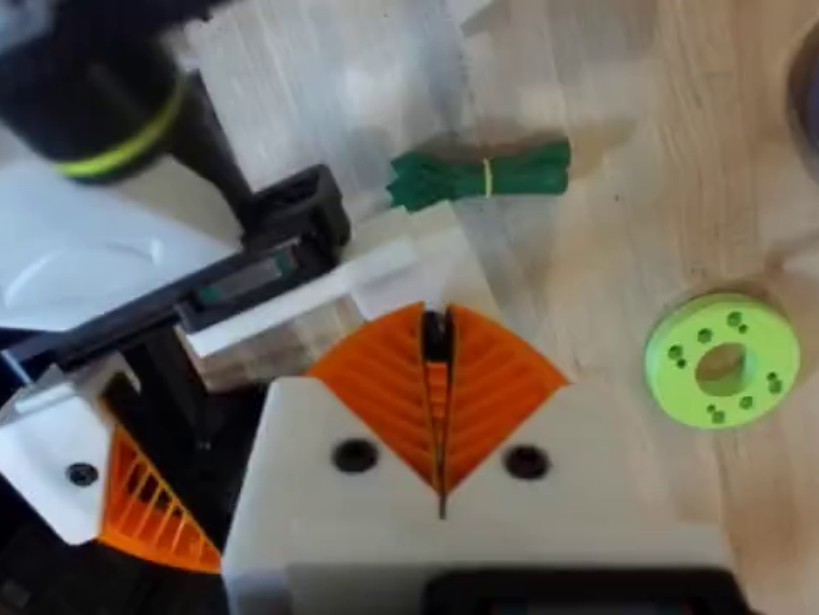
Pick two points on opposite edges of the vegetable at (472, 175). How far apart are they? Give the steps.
Physical size ≈ 9.4 cm
Endpoints: (391, 182), (568, 169)
Size in the image = sqrt((568 - 391)^2 + (182 - 169)^2) = 177 px
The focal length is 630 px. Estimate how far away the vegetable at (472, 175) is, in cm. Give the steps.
Depth = focal length * physical size / size in the image = 630 * 9.4 / 177 = 33.5 cm
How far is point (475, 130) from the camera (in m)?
0.344
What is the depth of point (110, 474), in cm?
22.2
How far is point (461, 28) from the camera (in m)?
0.323
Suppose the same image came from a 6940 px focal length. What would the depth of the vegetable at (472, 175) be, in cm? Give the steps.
Depth = focal length * physical size / size in the image = 6940 * 9.4 / 177 = 368.6 cm
